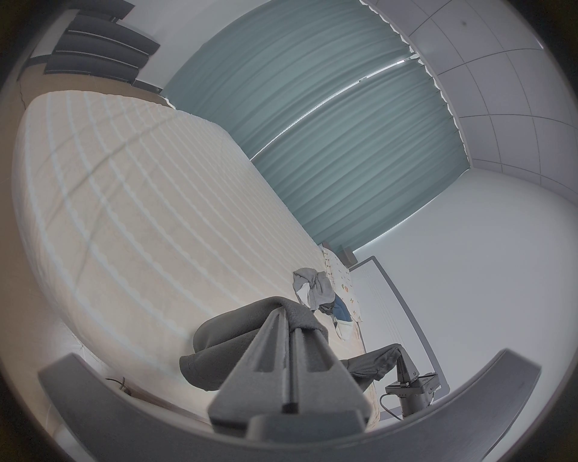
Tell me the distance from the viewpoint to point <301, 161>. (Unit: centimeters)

158.9 centimeters

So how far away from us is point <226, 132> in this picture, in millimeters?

1231 millimeters

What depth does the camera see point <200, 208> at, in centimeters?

46.4 centimeters

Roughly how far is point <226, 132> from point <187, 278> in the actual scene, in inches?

55.4 inches

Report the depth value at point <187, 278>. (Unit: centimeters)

30.4 centimeters

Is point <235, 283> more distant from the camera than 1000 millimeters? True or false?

False

